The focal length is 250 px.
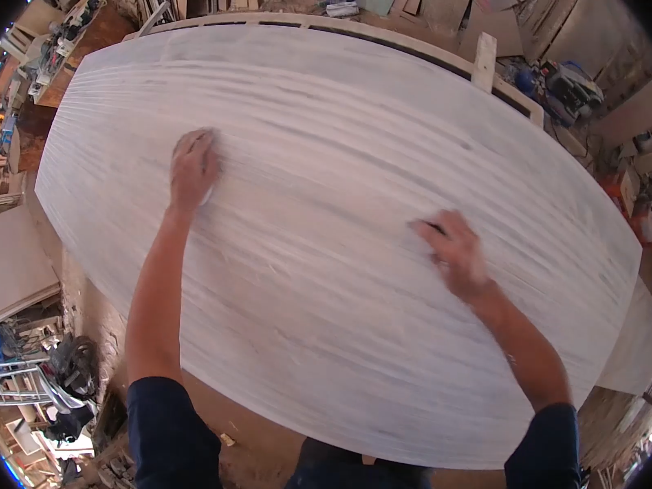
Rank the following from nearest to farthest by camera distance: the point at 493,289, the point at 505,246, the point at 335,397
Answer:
the point at 493,289, the point at 505,246, the point at 335,397

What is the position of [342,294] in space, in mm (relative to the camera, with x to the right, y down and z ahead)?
(24, 73, 363)

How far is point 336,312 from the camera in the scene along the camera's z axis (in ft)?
1.206

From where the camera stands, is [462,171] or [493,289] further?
[462,171]

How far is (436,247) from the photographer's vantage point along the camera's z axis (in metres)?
0.294

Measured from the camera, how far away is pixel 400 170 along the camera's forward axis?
344 mm

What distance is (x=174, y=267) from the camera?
0.302m

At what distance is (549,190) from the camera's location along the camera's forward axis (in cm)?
30.0

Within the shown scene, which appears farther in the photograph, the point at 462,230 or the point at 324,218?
the point at 324,218

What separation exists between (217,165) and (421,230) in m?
0.331

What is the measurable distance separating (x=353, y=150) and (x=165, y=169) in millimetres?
364

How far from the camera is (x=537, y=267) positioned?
1.022 feet

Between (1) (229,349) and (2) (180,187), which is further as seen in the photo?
(1) (229,349)

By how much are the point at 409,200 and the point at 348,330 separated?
0.702 ft

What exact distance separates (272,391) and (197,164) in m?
0.410

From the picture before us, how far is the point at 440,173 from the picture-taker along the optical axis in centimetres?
33.4

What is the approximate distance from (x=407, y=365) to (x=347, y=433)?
0.192 m

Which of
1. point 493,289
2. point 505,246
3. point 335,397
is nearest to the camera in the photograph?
point 493,289

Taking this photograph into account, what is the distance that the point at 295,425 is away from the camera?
0.395 meters

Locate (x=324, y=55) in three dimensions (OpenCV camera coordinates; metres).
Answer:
(-0.003, -0.332, 0.349)

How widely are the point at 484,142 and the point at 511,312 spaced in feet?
0.863

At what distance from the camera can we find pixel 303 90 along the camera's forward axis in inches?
14.01

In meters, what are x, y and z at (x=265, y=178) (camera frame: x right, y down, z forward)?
(-0.093, -0.102, 0.369)
